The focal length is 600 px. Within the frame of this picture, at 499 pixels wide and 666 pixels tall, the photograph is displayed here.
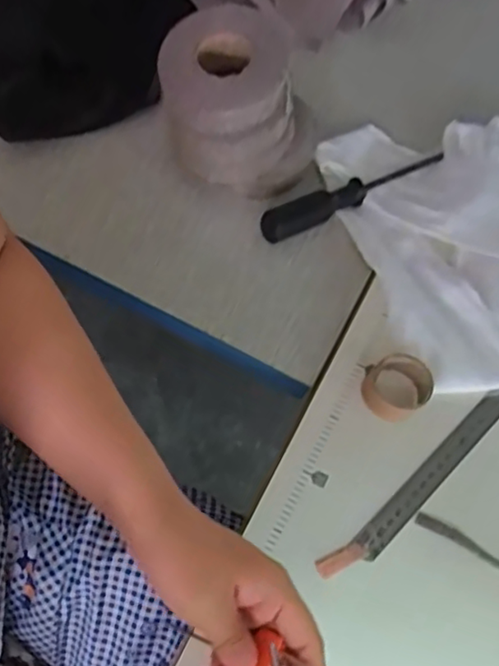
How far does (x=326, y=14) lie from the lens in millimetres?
679

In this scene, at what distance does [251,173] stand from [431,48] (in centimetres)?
25.6

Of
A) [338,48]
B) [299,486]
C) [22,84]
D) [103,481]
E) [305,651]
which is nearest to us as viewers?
[305,651]

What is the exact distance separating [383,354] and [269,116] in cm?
19.1

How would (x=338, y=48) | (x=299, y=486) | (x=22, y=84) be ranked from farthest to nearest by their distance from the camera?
(x=338, y=48) > (x=22, y=84) > (x=299, y=486)

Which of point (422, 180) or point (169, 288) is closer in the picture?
point (169, 288)

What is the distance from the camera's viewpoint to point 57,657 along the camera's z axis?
0.473 meters

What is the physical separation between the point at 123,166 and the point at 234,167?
9.6cm

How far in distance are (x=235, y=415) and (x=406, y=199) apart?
2.380 feet

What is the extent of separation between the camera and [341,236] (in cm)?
55.6

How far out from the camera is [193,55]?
50.1cm

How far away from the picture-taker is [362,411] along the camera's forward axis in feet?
1.562

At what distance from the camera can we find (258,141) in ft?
1.658

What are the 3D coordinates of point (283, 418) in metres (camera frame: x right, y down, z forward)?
(0.061, 0.179, 1.215)

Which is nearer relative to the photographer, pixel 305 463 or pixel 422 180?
pixel 305 463

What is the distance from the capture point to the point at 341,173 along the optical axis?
57.6 centimetres

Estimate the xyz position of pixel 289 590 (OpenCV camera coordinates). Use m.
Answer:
(0.024, 0.147, 0.328)

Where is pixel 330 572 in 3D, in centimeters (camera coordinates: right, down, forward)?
(5.6, 16.7, 40.6)

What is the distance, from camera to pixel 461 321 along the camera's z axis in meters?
0.520

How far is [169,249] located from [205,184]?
0.213ft

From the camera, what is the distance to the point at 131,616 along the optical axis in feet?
1.469

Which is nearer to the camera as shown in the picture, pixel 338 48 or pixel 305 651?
pixel 305 651

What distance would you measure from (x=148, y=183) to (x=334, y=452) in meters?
0.273
